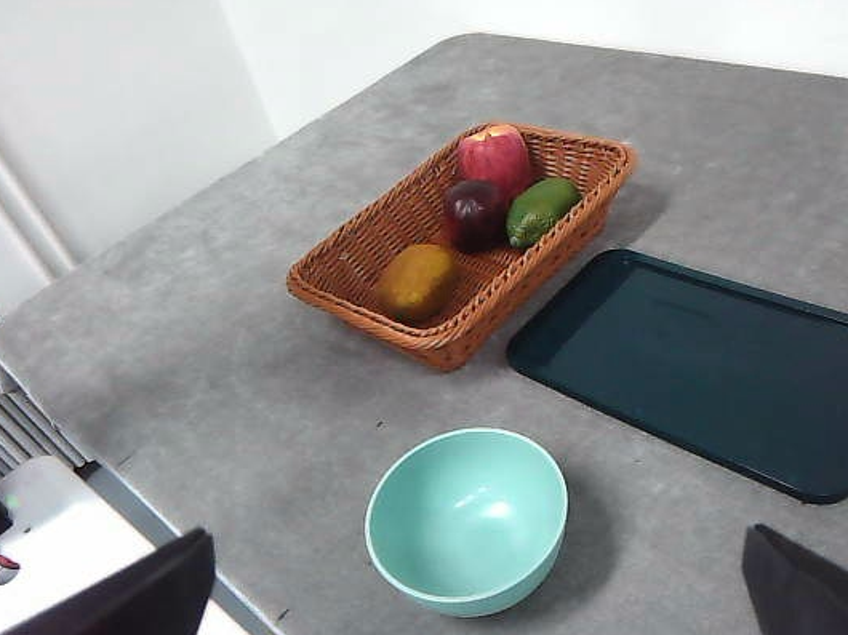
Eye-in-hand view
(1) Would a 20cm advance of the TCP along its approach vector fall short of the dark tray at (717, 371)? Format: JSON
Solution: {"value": true}
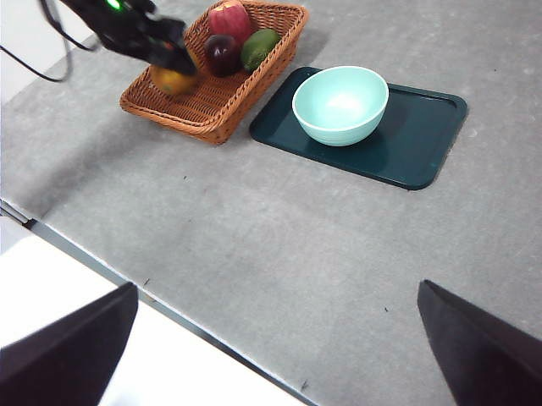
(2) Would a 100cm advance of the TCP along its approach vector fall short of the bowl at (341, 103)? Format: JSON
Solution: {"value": false}
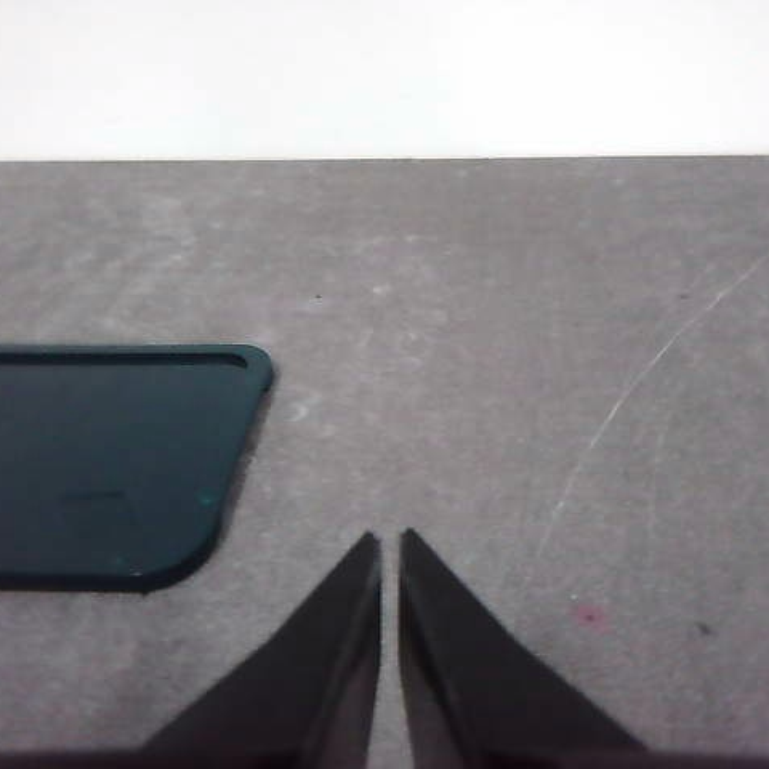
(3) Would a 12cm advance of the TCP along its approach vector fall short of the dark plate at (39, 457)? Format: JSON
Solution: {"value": true}
